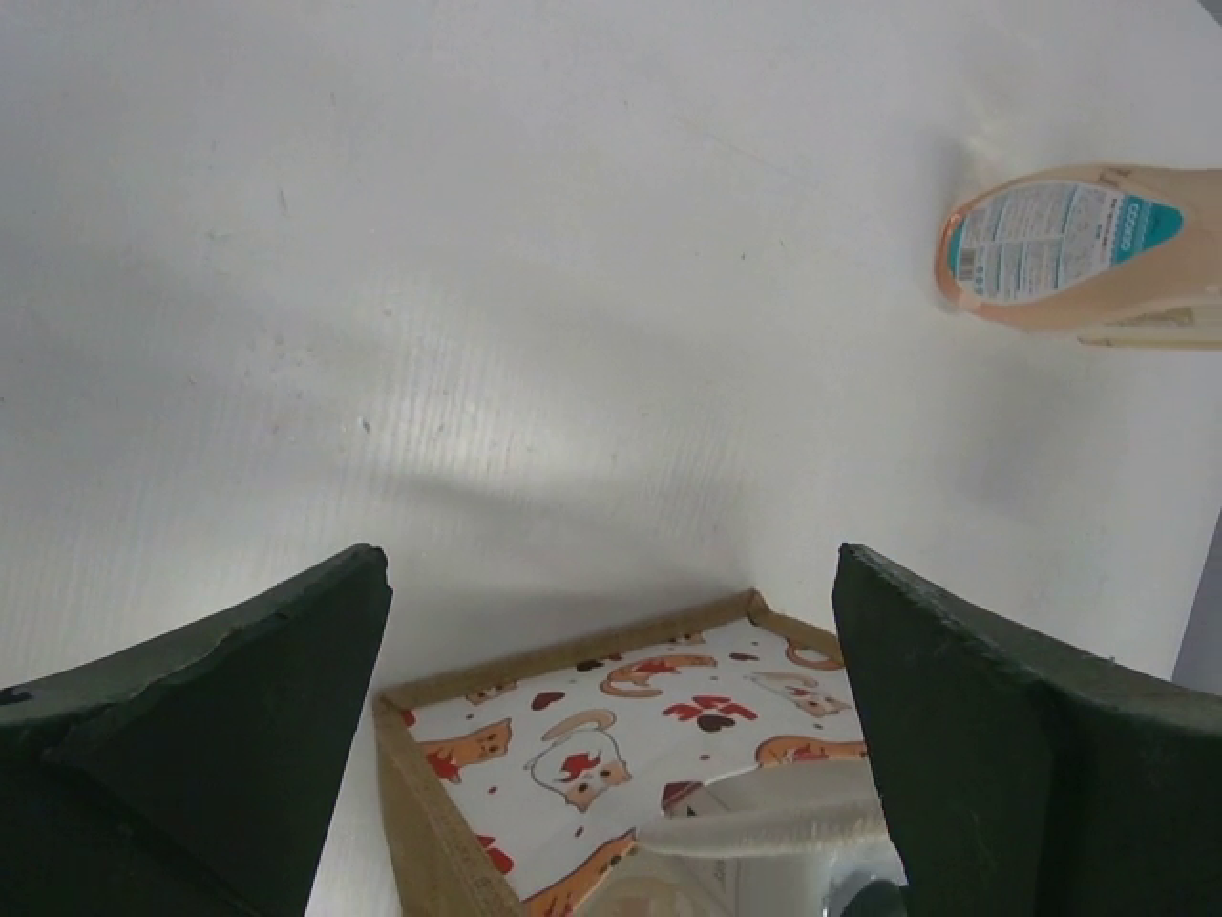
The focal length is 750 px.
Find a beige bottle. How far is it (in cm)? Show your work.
Location: (1100, 253)
Opposite edges: (1077, 334), (1084, 168)
Size in pixels = √((1084 − 1077)² + (334 − 168)²) = 166 px
Actual size ≈ 8.7 cm
Distance = focal length × actual size ÷ size in pixels = 750 × 8.7 ÷ 166 = 39.3 cm
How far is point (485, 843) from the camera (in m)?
0.25
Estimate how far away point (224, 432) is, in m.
0.28
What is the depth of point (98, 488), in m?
0.27
